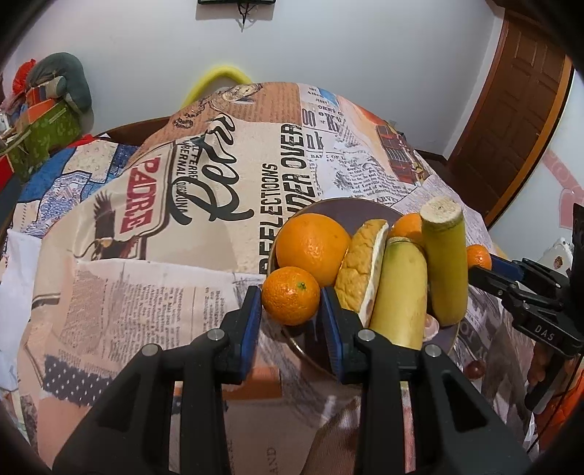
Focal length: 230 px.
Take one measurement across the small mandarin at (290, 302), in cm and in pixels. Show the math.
Real size ≈ 3.3 cm
Endpoints: (289, 325), (292, 266)
Apparent size = √((292 - 289)² + (325 - 266)²) = 59 px
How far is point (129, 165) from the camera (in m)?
0.348
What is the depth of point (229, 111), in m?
0.373
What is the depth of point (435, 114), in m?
1.473
